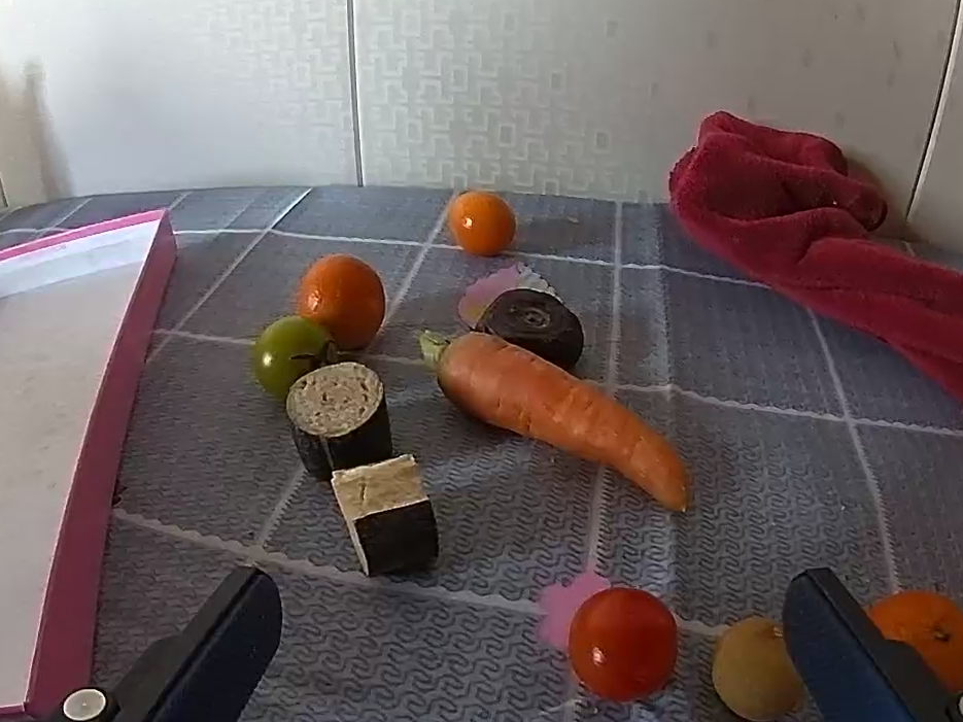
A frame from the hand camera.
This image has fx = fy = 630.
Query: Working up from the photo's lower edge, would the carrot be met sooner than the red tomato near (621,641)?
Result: no
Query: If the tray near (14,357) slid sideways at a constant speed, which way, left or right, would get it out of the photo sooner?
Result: left
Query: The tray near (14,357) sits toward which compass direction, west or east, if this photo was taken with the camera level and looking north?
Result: west
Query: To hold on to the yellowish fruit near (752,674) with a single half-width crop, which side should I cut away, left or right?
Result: left
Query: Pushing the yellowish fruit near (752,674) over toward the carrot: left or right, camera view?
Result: left
